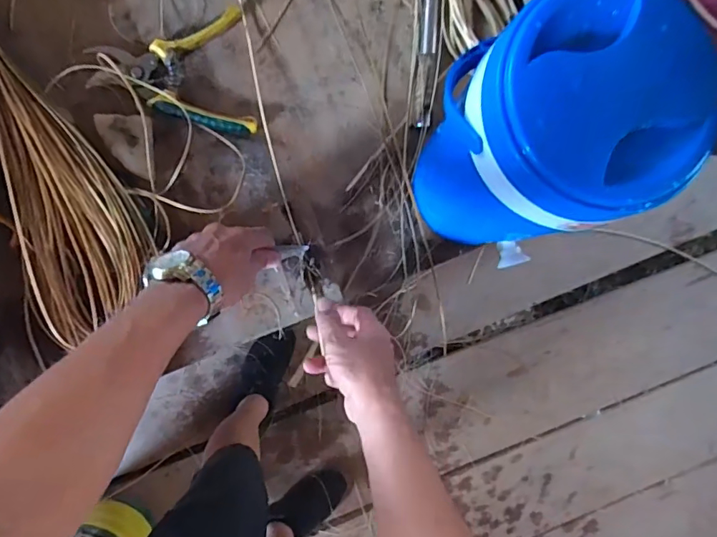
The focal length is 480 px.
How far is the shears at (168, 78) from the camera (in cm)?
54.1
